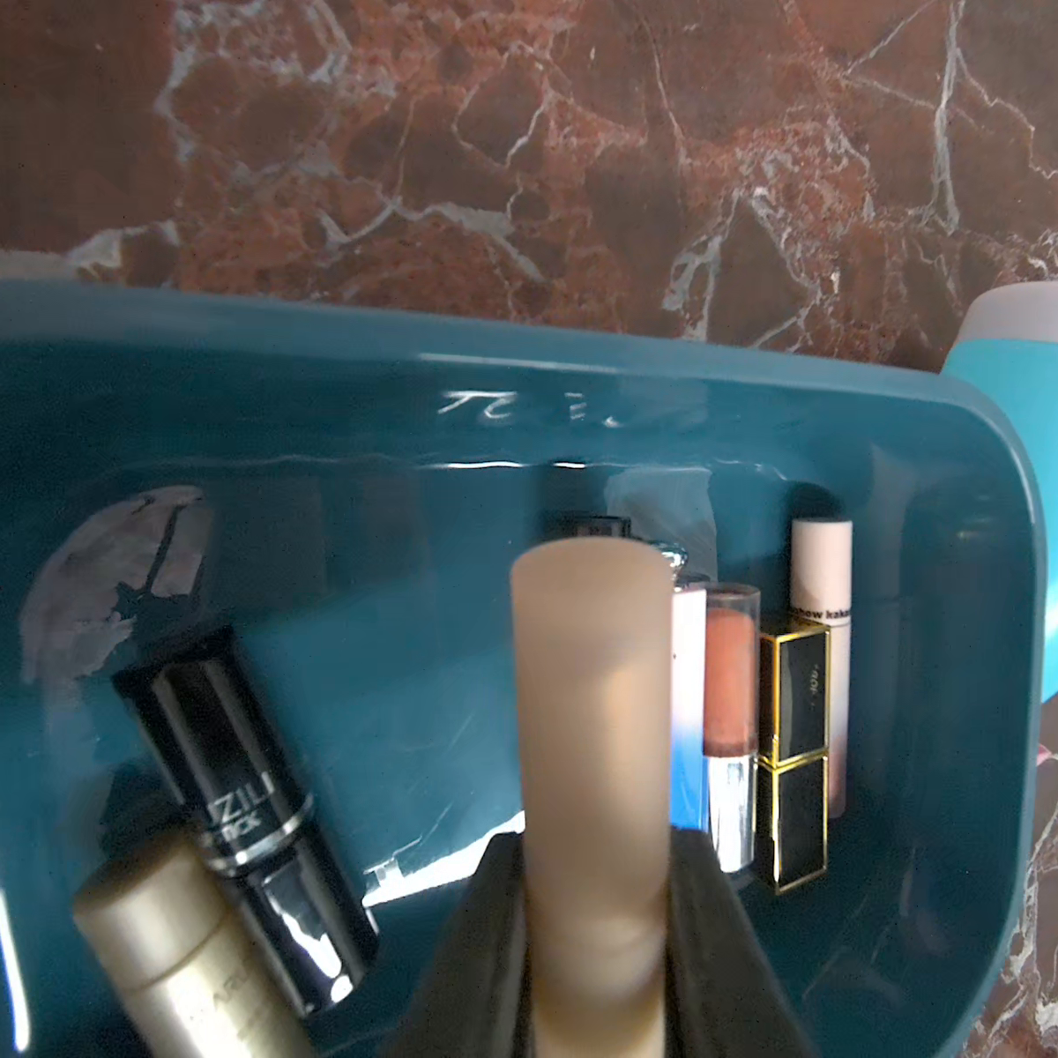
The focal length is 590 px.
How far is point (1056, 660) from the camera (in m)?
0.180
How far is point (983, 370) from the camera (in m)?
0.184
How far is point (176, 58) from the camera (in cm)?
11.5
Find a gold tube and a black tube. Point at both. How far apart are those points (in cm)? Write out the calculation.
Gold tube: at (187, 962), depth ≈ 11.1 cm
Black tube: at (242, 778), depth ≈ 11.2 cm
Offset across the image ≈ 3.4 cm
Depth offset = 11.2 − 11.1 = 0.1 cm
Total distance = √(offset across the image² + depth offset²) = √(3.4² + 0.1²) = 3.4 cm
